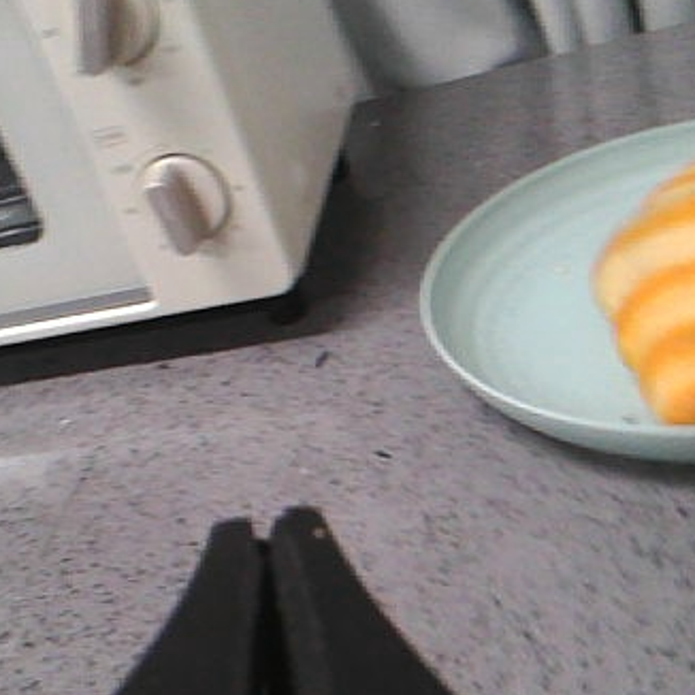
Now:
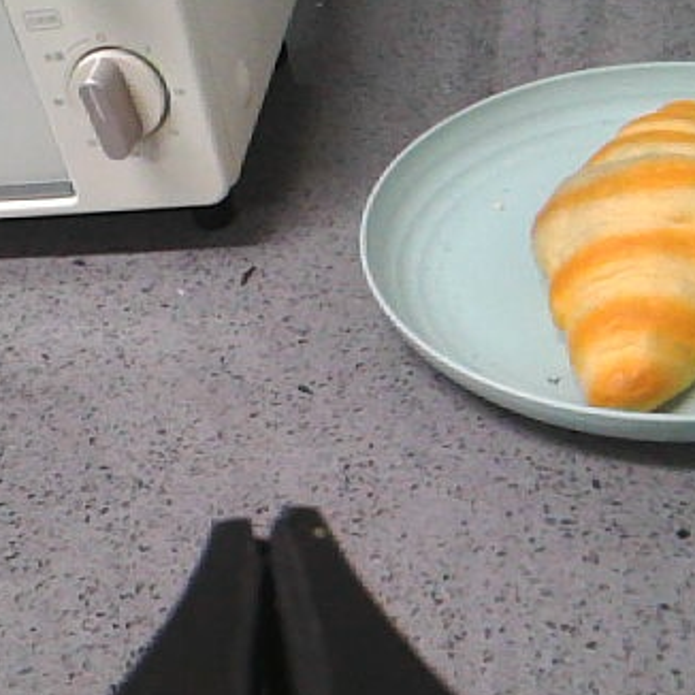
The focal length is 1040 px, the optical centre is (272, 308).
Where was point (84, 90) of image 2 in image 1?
[151, 194]
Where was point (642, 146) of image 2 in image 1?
[687, 185]
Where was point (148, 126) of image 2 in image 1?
[213, 224]
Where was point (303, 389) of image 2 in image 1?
[381, 454]
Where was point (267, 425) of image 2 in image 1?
[348, 490]
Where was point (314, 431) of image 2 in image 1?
[394, 491]
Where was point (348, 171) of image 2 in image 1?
[412, 258]
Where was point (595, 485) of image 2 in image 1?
[683, 513]
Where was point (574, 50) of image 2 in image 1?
[623, 129]
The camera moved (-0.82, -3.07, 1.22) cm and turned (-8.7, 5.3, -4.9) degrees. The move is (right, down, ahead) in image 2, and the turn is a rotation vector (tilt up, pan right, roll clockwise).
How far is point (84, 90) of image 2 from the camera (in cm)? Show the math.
In image 1: (151, 194)
Lens distortion: small
With the camera's turn undone = (151, 194) rotated by (8.7, -5.3, 4.9) degrees = (65, 12)
Parallax in y = 12 − 90 = -78 px
Pixels from centre = 12 − 308 = -296 px
Depth = (focal length × move down − pixels from centre × move ahead) / parallax = (1040 × (-3.07) − (-296) × 1.22) / (-78) = (-3192.8 − (-361.12)) / (-78) = -2831.68 / (-78) = 36.3 cm
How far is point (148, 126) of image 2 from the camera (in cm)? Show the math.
In image 1: (213, 224)
Lens distortion: small
With the camera's turn undone = (213, 224) rotated by (8.7, -5.3, 4.9) degrees = (128, 51)
Parallax in y = 51 − 126 = -75 px
Pixels from centre = 51 − 308 = -257 px
Depth = (focal length × move down − pixels from centre × move ahead) / parallax = (1040 × (-3.07) − (-257) × 1.22) / (-75) = (-3192.8 − (-313.54)) / (-75) = -2879.26 / (-75) = 38.4 cm
